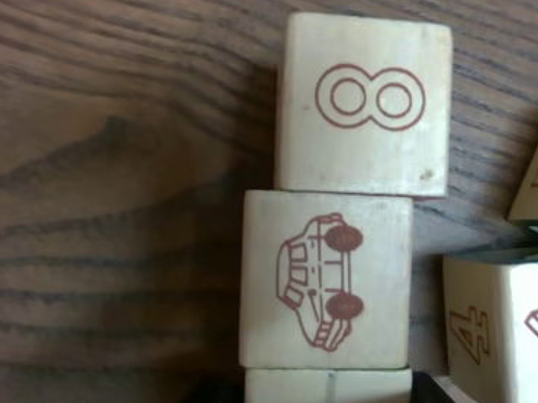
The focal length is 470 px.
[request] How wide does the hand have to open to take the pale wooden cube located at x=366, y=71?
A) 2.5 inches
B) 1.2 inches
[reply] B
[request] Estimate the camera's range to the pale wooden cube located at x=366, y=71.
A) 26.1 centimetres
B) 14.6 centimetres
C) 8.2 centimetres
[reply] C
